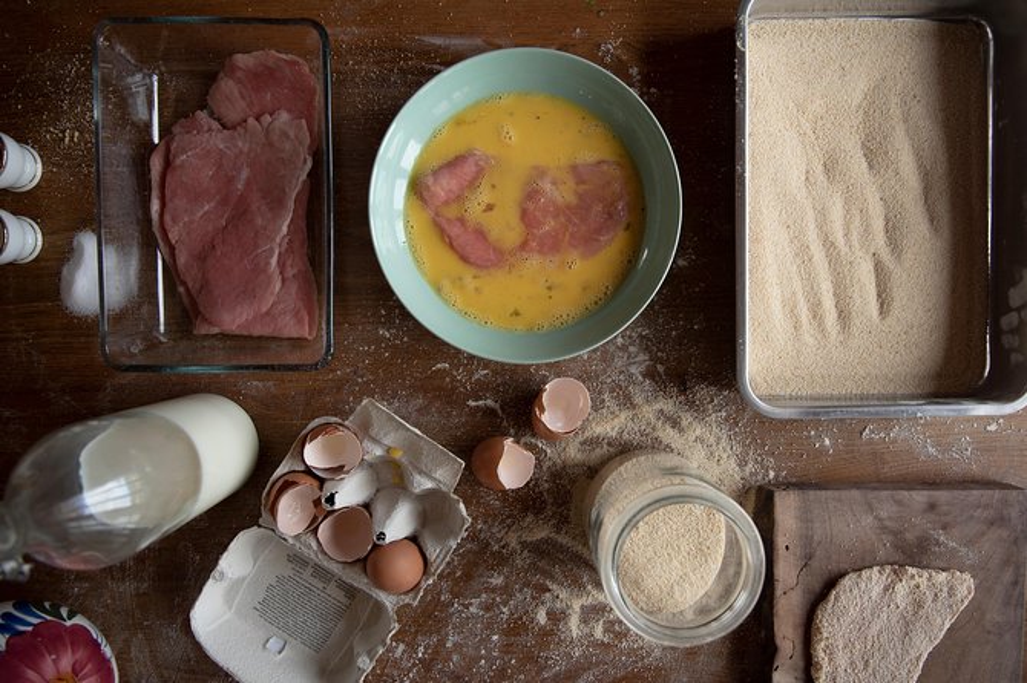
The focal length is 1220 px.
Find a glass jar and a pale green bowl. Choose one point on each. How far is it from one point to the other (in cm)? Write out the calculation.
Glass jar: at (672, 550), depth: about 82.2 cm
Pale green bowl: at (543, 81), depth: about 84.1 cm
Offset across the image: about 33.2 cm
Depth offset = 84.1 - 82.2 = 1.9 cm
Total distance = sqrt(offset across the image^2 + depth offset^2) = sqrt(33.2^2 + 1.9^2) = 33.3 cm
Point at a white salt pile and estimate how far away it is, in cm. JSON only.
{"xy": [89, 277], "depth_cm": 86.4}
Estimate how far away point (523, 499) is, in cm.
87.9
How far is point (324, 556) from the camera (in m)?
0.83
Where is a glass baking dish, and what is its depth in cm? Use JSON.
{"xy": [123, 149], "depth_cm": 84.4}
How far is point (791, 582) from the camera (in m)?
0.86
